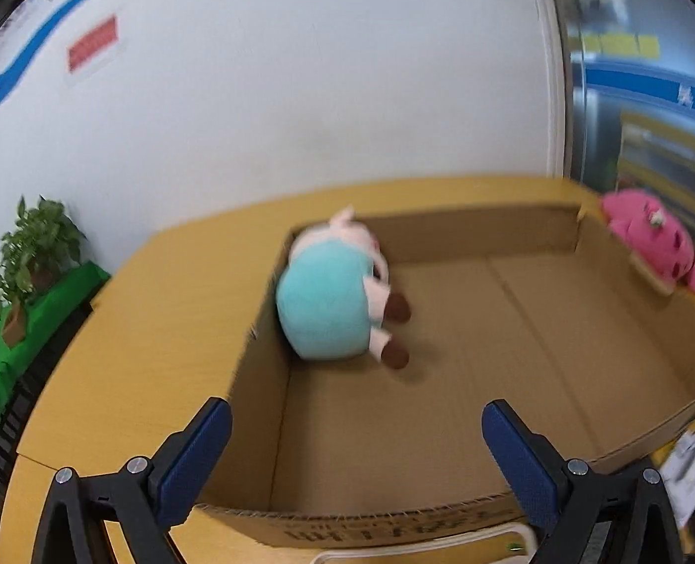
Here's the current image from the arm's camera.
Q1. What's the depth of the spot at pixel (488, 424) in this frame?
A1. 9.0 centimeters.

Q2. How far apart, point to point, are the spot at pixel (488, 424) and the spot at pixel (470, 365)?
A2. 17.4 centimeters.

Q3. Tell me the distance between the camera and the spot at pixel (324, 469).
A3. 18.9 centimeters.

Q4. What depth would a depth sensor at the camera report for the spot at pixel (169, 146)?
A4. 72.0 centimeters.

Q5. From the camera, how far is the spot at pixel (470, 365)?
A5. 25.1 centimeters.

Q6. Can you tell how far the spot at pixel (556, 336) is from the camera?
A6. 25.9 centimeters.

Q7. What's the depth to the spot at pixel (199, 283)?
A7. 47.6 centimeters.

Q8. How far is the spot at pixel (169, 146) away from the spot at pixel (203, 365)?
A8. 74.0 centimeters.

